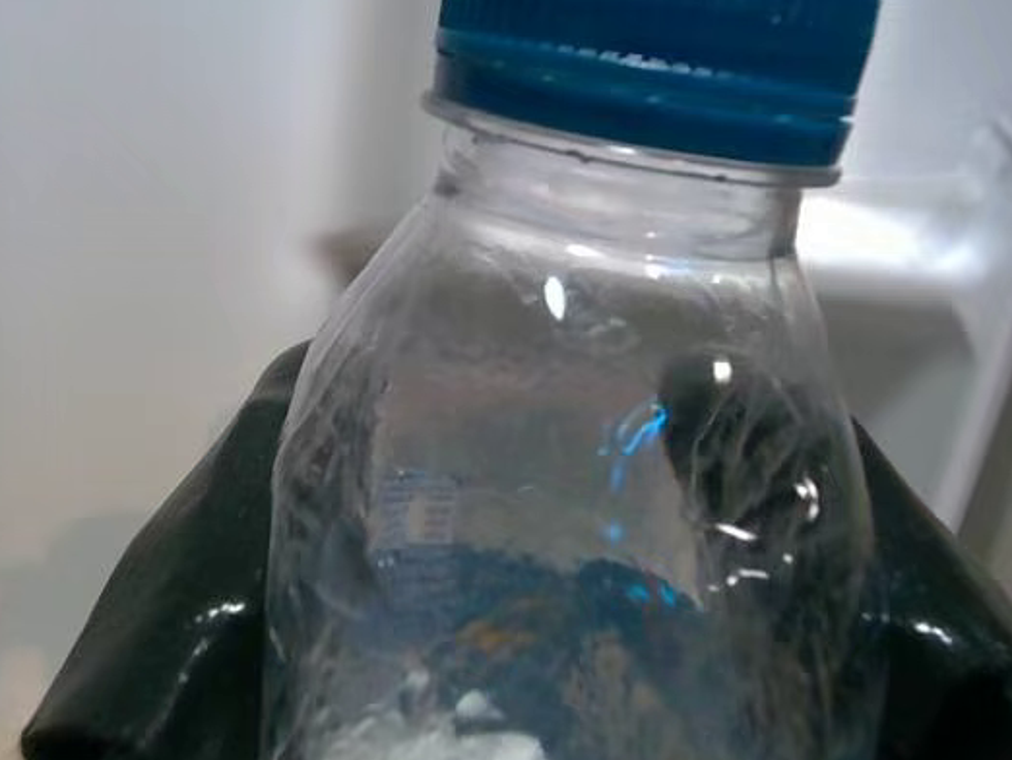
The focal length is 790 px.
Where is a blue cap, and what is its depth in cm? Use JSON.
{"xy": [638, 37], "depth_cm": 5.8}
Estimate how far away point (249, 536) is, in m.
0.06
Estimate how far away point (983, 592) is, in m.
0.06
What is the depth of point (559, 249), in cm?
6.7
